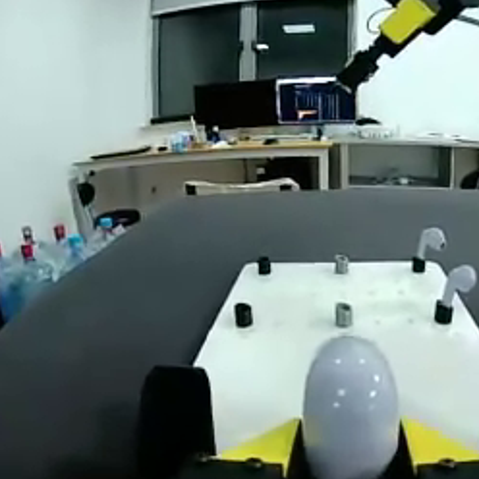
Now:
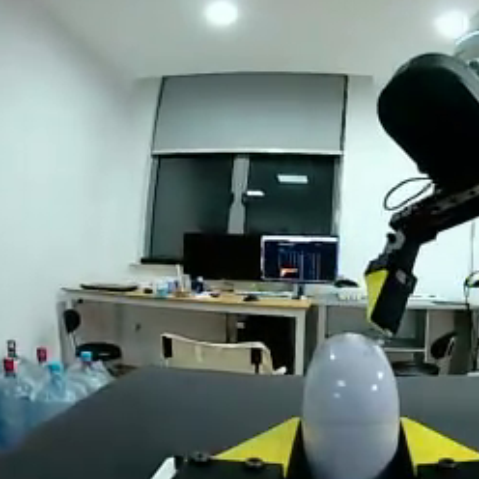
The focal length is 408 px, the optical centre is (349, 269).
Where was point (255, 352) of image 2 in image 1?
[284, 187]
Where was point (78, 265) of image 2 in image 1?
[85, 137]
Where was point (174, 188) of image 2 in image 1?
[179, 45]
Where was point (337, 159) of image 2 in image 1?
[350, 1]
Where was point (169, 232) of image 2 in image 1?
[177, 88]
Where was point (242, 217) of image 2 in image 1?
[254, 63]
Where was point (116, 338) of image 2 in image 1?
[133, 204]
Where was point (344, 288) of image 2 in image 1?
[366, 126]
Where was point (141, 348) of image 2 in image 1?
[161, 207]
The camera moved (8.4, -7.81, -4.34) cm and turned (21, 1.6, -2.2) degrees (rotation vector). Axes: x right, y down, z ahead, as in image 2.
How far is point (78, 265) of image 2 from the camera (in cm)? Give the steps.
Same point in image 1: (85, 137)
Lens distortion: too large to triangulate
Depth ≈ 241.1 cm
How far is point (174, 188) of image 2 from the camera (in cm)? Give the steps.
Same point in image 1: (179, 45)
Lens distortion: too large to triangulate
Depth ≈ 302.8 cm
